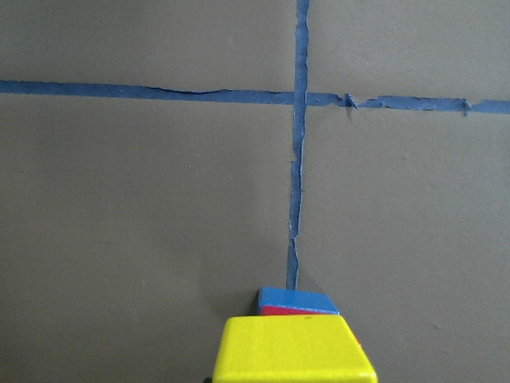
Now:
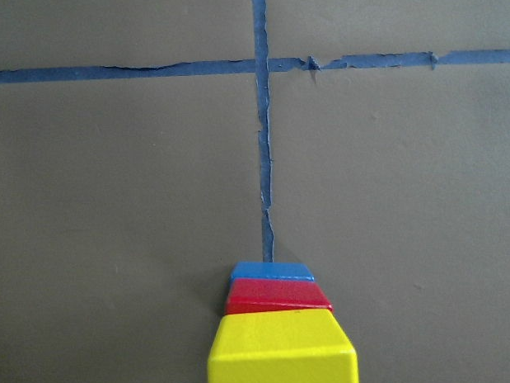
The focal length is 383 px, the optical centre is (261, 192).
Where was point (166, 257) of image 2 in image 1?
[193, 276]
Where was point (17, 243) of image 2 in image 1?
[49, 251]
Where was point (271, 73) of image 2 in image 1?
[308, 107]
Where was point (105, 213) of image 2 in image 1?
[137, 228]
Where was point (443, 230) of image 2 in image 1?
[464, 273]
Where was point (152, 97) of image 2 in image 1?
[191, 120]
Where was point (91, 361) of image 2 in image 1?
[111, 372]
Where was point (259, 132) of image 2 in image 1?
[292, 162]
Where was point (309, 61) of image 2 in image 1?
[346, 98]
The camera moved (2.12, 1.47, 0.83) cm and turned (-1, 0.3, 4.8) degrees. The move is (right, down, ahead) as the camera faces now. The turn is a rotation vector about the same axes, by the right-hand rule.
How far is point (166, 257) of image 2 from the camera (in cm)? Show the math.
Same point in image 1: (193, 276)
Lens distortion: small
Without the rotation = (193, 276) rotated by (1, -0.3, -4.8) degrees = (198, 275)
Parallax in x = 198 - 166 = 32 px
Pixels from centre = 198 - 261 = -63 px
Depth = (focal length * move right - pixels from centre * move ahead) / parallax = (383 * 2.12 - (-63) * 0.83) / 32 = (811.96 - (-52.29)) / 32 = 864.25 / 32 = 27.0 cm
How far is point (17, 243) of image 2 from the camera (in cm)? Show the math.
Same point in image 1: (49, 251)
Lens distortion: small
Without the rotation = (49, 251) rotated by (1, -0.3, -4.8) degrees = (52, 262)
Parallax in x = 52 - 17 = 35 px
Pixels from centre = 52 - 261 = -209 px
Depth = (focal length * move right - pixels from centre * move ahead) / parallax = (383 * 2.12 - (-209) * 0.83) / 35 = (811.96 - (-173.47)) / 35 = 985.43 / 35 = 28.2 cm
